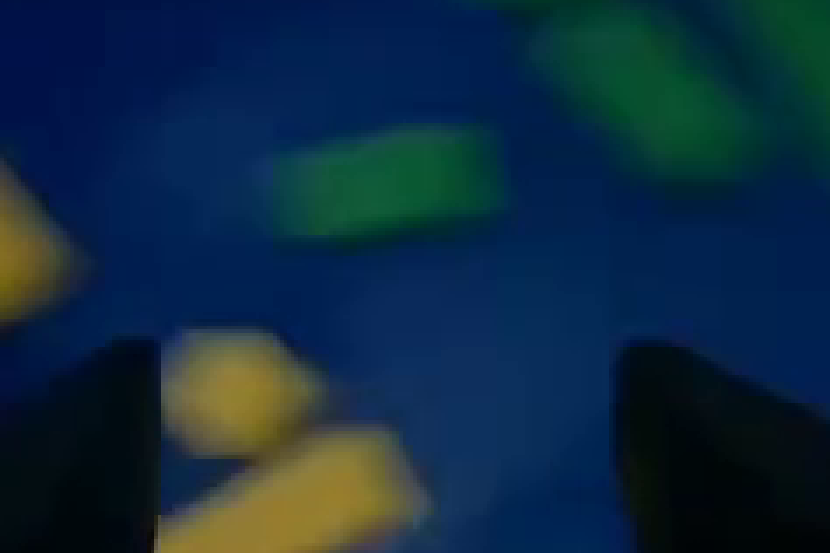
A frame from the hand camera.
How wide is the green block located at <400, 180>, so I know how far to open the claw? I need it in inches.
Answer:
1.3 inches.
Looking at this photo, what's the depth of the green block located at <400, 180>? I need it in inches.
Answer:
14.7 inches.
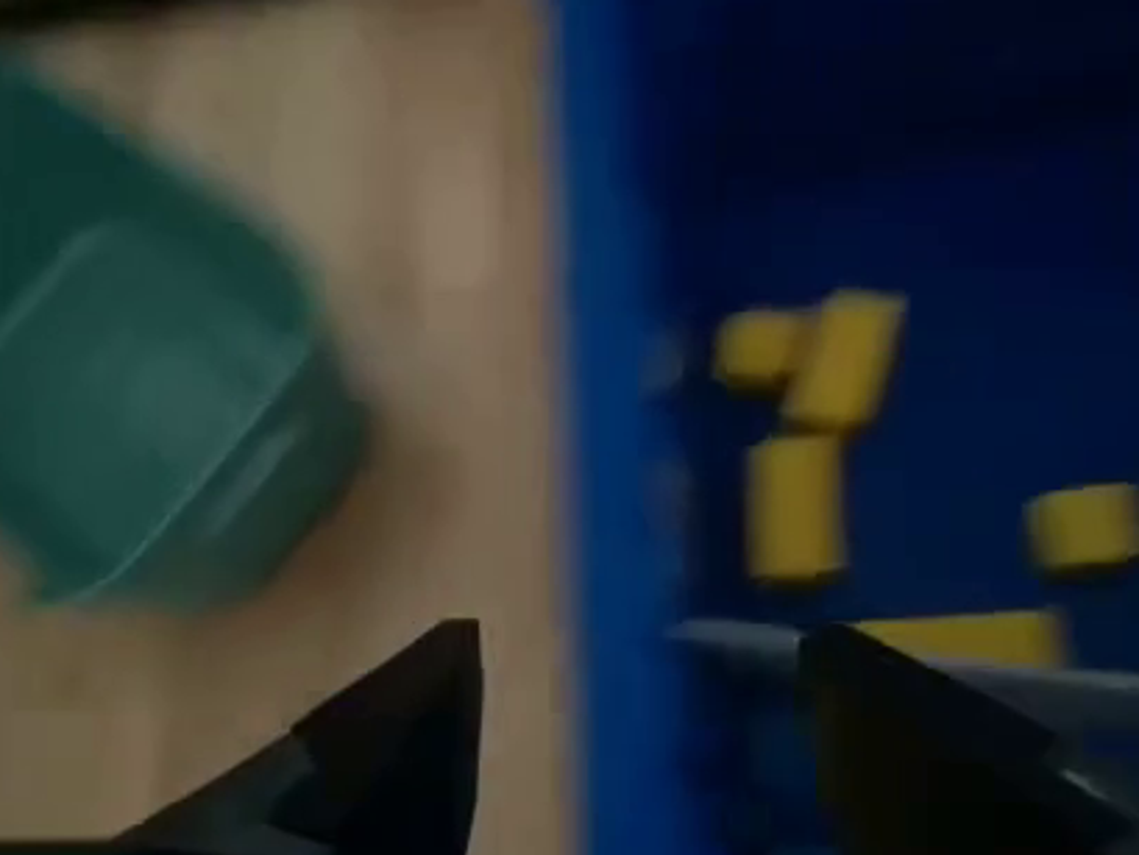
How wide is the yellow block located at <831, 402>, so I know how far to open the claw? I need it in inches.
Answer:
1.4 inches.
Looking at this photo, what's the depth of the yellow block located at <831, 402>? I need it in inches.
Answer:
15.7 inches.
